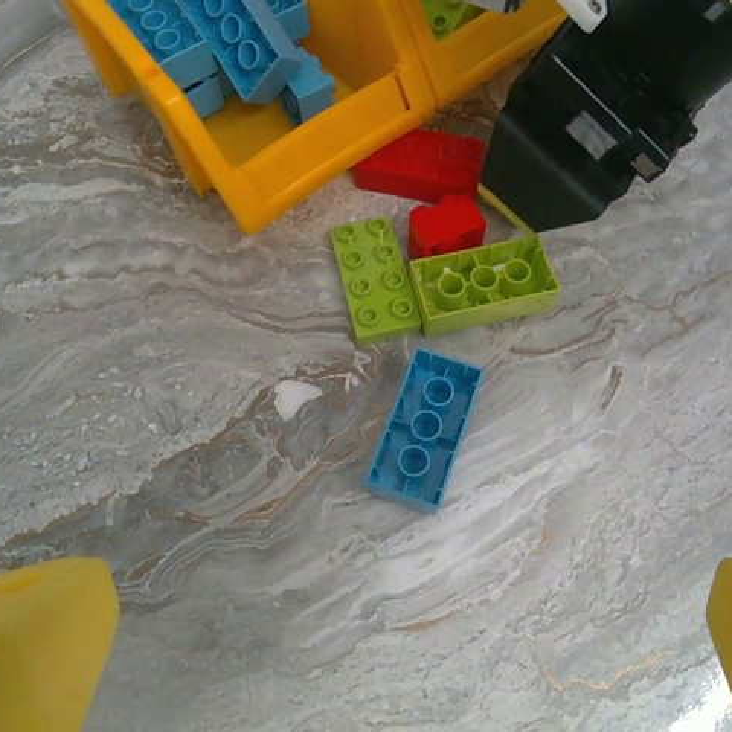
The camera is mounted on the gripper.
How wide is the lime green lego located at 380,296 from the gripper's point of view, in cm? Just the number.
3.2
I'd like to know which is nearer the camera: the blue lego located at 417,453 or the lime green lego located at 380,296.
blue lego
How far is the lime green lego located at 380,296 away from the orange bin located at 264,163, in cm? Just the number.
8.0
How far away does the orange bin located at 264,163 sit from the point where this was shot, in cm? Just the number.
27.1
